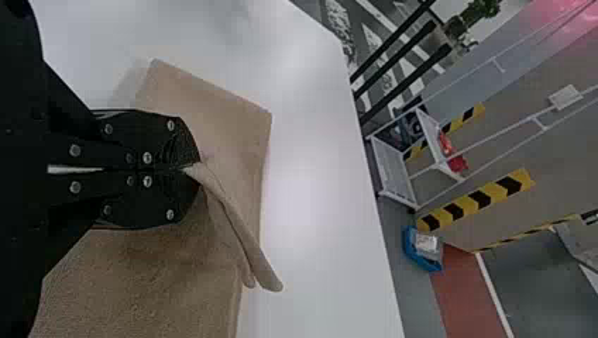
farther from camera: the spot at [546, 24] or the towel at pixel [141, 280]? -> spot at [546, 24]
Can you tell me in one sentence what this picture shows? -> A black robot gripper is holding a piece of tan cloth over a white surface, with striped barriers and a white cart off to the side.
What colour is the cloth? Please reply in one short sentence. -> The cloth is tan.
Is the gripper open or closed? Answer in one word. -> Closed
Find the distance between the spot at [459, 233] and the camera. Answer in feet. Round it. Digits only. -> 8
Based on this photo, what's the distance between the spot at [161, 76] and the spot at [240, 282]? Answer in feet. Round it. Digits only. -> 1
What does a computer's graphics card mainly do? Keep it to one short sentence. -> It produces the images that are shown on the screen.
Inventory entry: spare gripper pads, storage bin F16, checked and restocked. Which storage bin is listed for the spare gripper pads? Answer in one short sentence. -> The spare gripper pads are in storage bin F16.
